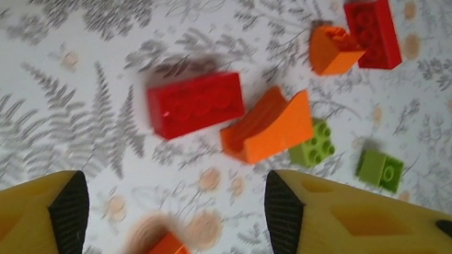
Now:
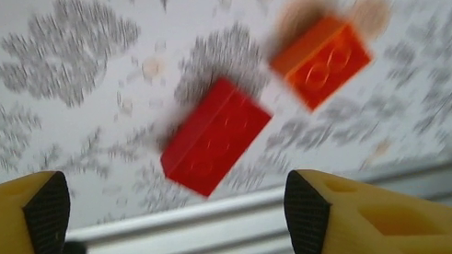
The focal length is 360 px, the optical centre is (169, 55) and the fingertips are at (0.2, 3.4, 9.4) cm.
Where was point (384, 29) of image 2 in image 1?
[217, 241]
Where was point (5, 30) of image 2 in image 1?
out of view
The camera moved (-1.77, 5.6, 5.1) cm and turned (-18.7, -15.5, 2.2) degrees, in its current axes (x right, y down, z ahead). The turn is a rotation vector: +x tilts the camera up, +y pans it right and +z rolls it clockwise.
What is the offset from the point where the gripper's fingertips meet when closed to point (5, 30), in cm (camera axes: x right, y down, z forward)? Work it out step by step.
Match in image 1: out of view, so can't triangulate
Depth ≈ 18.1 cm
Right of the camera = (x − centre x) × depth / focal length = (5 − 169) × 18.1 / 360 = -8.2 cm
Down from the camera = (y − centre y) × depth / focal length = (30 − 55) × 18.1 / 360 = -1.3 cm
From the fingertips = (right, down, depth) − fingertips = (-8.2, -1.3, 18.1) − (0.2, 3.4, 9.4) = (-8.4, -4.7, 8.7) cm
Between the fingers? no
